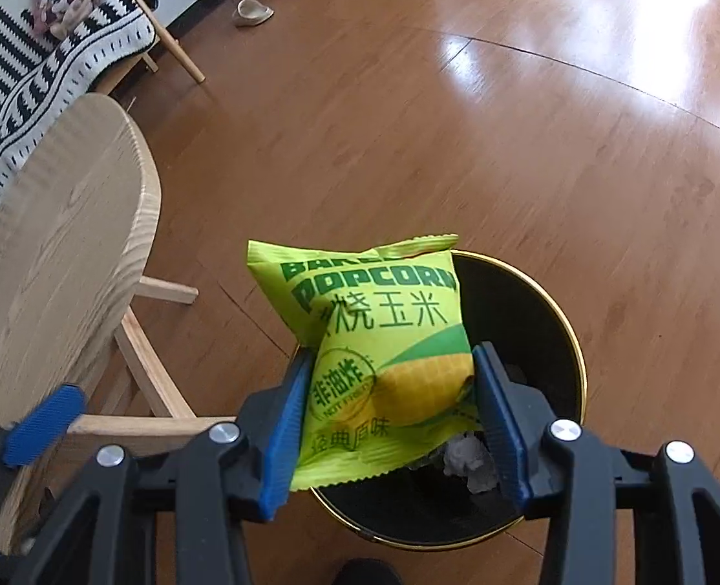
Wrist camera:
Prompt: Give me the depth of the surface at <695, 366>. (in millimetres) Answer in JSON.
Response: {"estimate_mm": 406}

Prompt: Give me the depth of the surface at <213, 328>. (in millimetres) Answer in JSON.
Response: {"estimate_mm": 743}

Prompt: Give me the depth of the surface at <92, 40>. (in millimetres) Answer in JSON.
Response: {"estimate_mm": 789}

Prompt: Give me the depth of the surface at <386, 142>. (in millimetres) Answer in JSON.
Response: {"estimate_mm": 754}

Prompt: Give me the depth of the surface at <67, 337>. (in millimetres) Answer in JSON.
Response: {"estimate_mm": 194}

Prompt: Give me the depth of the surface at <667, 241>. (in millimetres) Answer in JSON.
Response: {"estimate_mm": 480}

